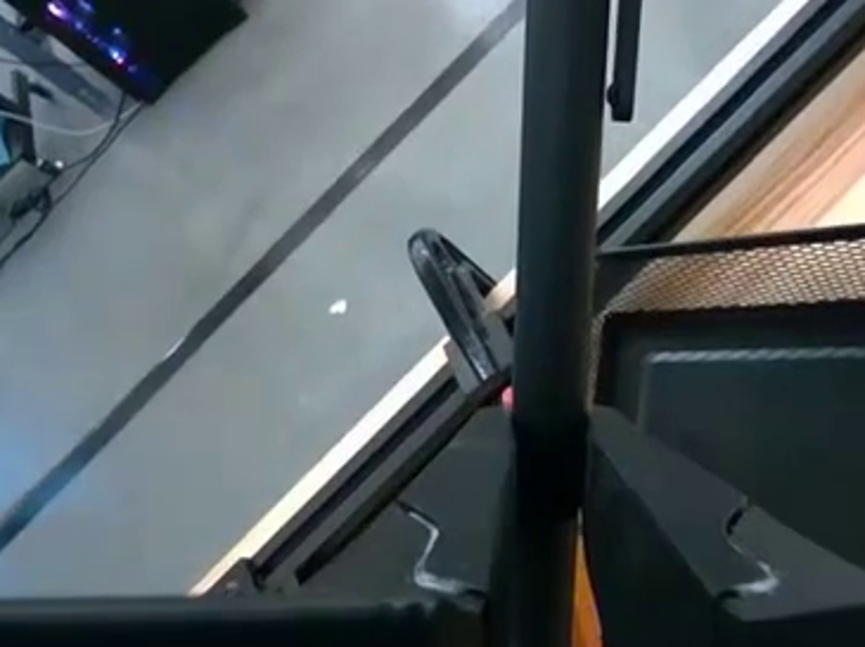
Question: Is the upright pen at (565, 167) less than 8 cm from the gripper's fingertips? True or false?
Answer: True

